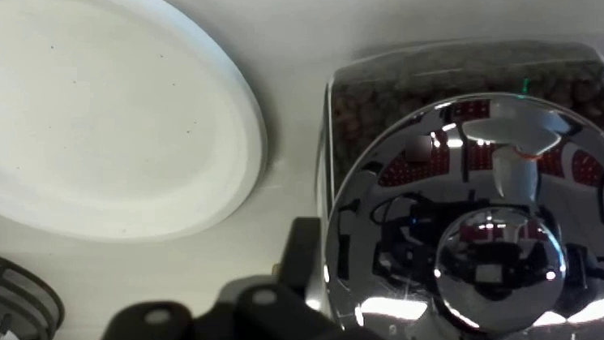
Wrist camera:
1. Out of the white plate seen at column 53, row 105 and the silver lid seen at column 403, row 217, which is closer in?
the silver lid
2. How far is point column 427, row 222 away from the white plate seen at column 53, row 105?
around 26.1 centimetres
3. Range to point column 545, row 327?
around 21.0 centimetres
4. camera to point column 427, row 222 distance pls
around 22.2 centimetres
5. Estimate the extra distance from the camera to point column 136, row 135 compared with point column 358, row 172.
around 16.6 centimetres
6. please estimate depth for point column 383, row 289
around 22.1 centimetres
